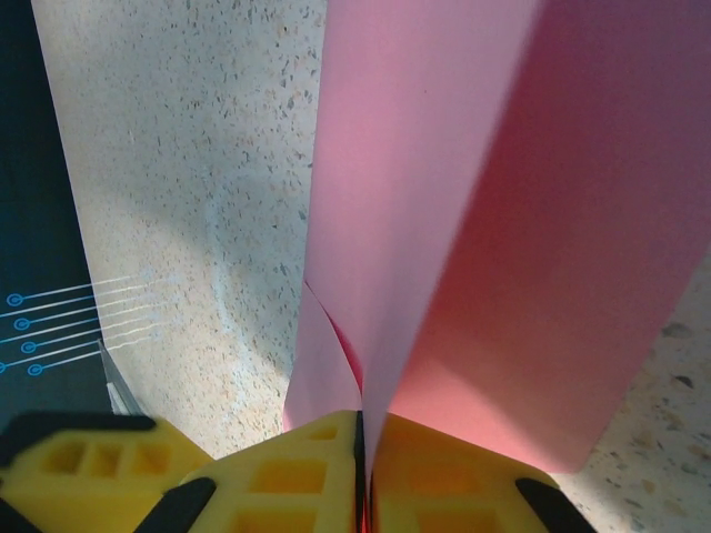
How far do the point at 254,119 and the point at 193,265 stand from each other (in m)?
0.12

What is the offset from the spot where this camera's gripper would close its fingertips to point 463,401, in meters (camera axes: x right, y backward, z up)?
(0.022, -0.002, 0.006)

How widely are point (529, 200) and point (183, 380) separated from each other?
29.9cm

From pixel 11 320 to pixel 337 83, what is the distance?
0.67 m

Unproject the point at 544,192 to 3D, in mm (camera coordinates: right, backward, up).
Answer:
(31, -73, 13)

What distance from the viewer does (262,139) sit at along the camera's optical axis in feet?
0.50

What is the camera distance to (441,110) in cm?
8.7

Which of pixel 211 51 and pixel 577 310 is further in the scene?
pixel 211 51

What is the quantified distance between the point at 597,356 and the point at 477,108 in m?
0.05

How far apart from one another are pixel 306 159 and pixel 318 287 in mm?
41

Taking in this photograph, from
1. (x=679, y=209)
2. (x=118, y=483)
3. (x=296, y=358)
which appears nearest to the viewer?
(x=679, y=209)

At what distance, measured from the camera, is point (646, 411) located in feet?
0.24

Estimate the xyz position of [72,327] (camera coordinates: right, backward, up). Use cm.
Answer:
(-41.3, -62.6, -8.1)

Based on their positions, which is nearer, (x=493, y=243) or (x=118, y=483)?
(x=493, y=243)

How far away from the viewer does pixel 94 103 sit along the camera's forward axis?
1.137 ft

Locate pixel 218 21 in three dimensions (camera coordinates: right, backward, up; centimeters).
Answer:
(-5.2, -16.0, 9.3)

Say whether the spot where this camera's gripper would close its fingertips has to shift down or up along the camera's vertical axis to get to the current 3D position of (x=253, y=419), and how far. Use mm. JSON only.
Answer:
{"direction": "down", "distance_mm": 40}

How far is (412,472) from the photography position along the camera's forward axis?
65mm

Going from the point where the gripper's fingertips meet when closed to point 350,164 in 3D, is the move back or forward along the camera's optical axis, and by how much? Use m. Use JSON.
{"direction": "forward", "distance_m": 0.024}

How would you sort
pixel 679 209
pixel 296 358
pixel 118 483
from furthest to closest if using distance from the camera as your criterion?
pixel 296 358, pixel 118 483, pixel 679 209

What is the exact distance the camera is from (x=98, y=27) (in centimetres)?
29.2

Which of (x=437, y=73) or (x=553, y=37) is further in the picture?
(x=437, y=73)

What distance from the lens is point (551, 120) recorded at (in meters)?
0.07

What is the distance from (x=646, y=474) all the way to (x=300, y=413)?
0.12m

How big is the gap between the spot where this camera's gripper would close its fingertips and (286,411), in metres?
0.10

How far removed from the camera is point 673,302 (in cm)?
6.7

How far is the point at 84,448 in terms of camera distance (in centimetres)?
12.3
